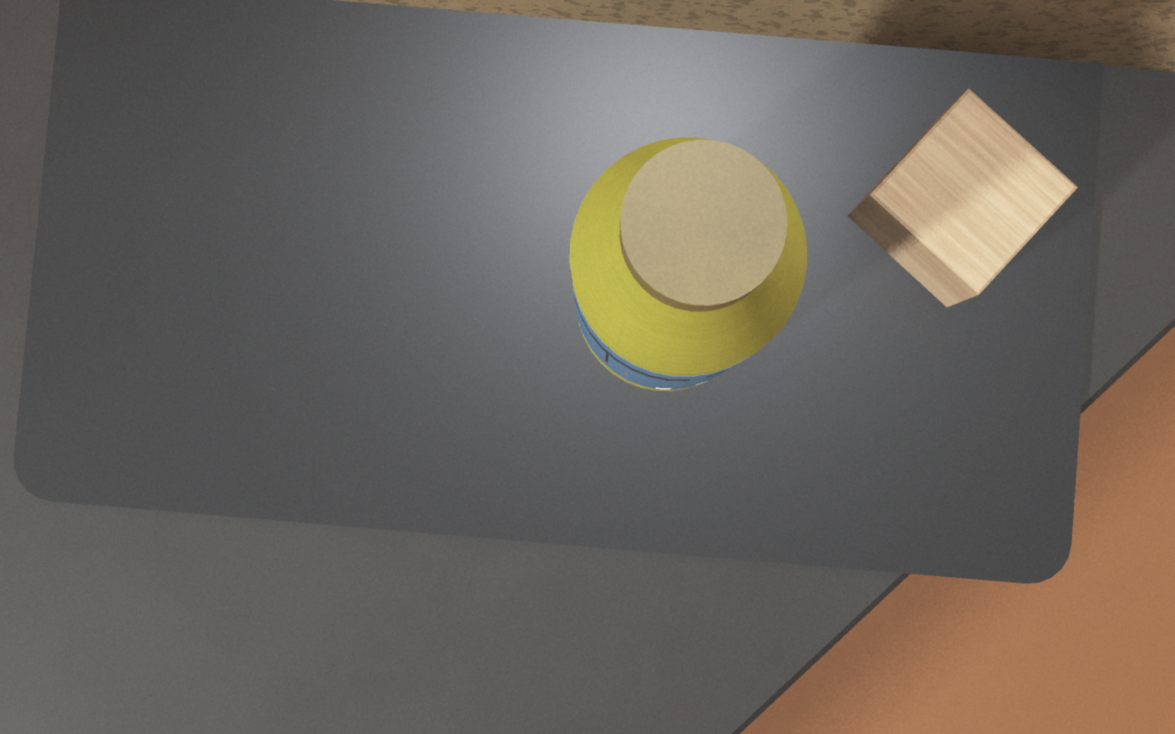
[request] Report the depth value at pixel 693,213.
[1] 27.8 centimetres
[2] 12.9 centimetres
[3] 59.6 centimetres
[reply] [1] 27.8 centimetres
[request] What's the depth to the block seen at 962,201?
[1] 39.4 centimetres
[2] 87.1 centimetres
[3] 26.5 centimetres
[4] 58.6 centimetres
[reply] [1] 39.4 centimetres
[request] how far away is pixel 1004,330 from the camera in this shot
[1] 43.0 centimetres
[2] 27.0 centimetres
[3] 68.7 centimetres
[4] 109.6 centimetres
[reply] [1] 43.0 centimetres
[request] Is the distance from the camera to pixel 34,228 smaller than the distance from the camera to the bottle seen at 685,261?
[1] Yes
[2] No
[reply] [2] No
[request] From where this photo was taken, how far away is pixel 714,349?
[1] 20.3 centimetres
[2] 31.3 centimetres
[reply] [2] 31.3 centimetres
